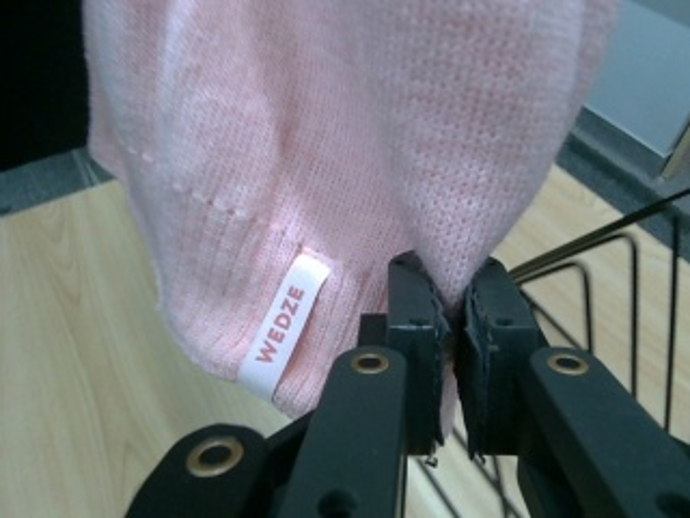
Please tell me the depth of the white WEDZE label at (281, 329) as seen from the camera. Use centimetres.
The white WEDZE label at (281, 329) sits about 14.2cm away.

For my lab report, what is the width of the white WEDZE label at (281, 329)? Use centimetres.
I'd estimate 1.2cm.

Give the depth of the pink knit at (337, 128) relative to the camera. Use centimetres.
Its depth is about 11.2cm.

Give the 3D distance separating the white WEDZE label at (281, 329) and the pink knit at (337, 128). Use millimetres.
Looks like 64mm.

